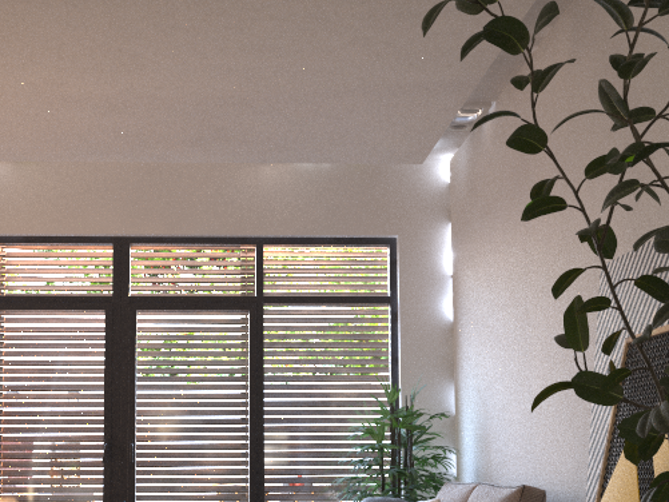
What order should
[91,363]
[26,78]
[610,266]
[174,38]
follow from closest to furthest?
[610,266], [174,38], [26,78], [91,363]

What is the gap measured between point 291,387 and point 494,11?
4.19m

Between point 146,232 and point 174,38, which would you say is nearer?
point 174,38

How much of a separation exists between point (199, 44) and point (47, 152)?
266 centimetres

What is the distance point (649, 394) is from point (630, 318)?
563 mm

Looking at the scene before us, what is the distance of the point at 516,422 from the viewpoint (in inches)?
303

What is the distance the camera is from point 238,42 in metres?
6.81

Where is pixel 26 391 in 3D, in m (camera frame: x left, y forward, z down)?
(2.51, 9.46, 1.14)

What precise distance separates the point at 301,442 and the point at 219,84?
3.36m

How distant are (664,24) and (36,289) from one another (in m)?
5.92

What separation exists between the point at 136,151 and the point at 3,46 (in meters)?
2.34

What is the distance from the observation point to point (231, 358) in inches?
381

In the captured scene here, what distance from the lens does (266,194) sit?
32.1 feet

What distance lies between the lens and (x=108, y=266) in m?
9.71

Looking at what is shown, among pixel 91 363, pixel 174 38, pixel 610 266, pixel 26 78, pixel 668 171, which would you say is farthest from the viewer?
pixel 91 363

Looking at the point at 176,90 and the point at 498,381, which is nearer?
the point at 176,90

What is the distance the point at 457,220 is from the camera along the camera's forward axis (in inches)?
380

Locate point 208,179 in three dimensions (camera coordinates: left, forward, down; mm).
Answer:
(1034, 9748, -584)

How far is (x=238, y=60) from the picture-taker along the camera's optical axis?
712 centimetres

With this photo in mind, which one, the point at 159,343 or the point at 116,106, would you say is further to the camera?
the point at 159,343

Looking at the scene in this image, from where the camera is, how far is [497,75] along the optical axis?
310 inches

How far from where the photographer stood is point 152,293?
382 inches

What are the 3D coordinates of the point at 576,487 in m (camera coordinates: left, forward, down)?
(-1.31, 6.41, 1.28)
